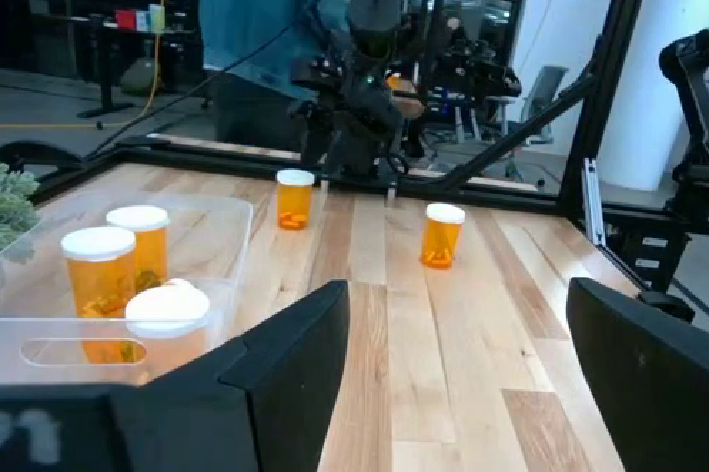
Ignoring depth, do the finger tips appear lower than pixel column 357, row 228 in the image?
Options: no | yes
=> yes
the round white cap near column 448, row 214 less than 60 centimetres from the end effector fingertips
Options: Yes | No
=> Yes
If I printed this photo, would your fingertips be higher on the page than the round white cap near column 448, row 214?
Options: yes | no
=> no
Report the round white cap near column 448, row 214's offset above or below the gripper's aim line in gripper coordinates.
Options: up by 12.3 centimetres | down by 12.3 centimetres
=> down by 12.3 centimetres
